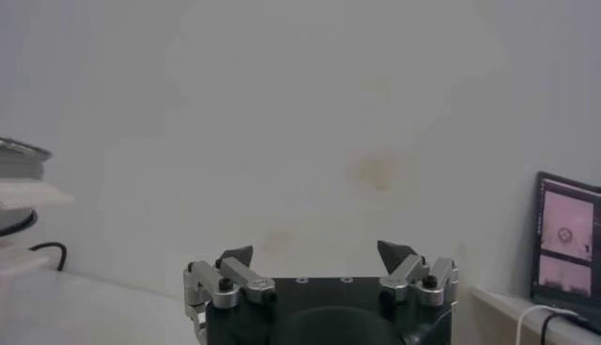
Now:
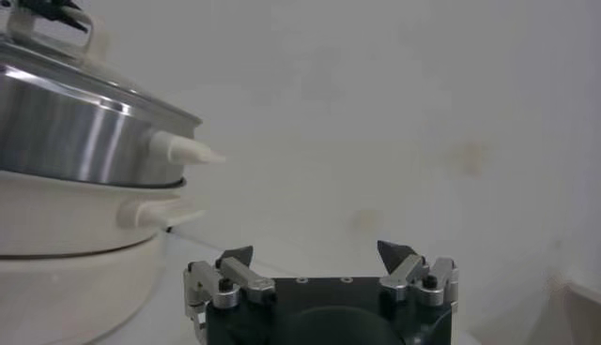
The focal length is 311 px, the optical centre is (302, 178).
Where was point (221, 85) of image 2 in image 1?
[117, 107]
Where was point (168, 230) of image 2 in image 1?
[60, 267]
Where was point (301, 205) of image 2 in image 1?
[210, 230]
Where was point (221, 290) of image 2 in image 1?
on the gripper
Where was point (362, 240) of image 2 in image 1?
[275, 260]
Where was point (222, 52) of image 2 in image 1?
[117, 71]
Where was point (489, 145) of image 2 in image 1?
[393, 160]
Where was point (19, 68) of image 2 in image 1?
out of view
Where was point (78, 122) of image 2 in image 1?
out of view
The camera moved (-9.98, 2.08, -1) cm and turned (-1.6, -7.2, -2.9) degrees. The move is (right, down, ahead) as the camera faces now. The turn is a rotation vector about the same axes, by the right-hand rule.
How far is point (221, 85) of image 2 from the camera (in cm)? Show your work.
Match in image 1: (117, 107)
Lens distortion: small
With the camera's turn undone = (117, 107) rotated by (1.6, 7.2, 2.9) degrees = (169, 95)
Disparity in x = 169 - 221 = -52 px
Pixels from centre = 169 - 302 = -133 px
Depth = (focal length * move right - pixels from centre * move ahead) / disparity = (311 * (-9.98) - (-133) * (-1)) / (-52) = (-3103.78 - 133) / (-52) = -3236.78 / (-52) = 62.2 cm
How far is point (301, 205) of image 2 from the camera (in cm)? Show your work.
Match in image 1: (210, 230)
Lens distortion: small
With the camera's turn undone = (210, 230) rotated by (1.6, 7.2, 2.9) degrees = (249, 216)
Disparity in x = 249 - 301 = -52 px
Pixels from centre = 249 - 302 = -53 px
Depth = (focal length * move right - pixels from centre * move ahead) / disparity = (311 * (-9.98) - (-53) * (-1)) / (-52) = (-3103.78 - 53) / (-52) = -3156.78 / (-52) = 60.7 cm
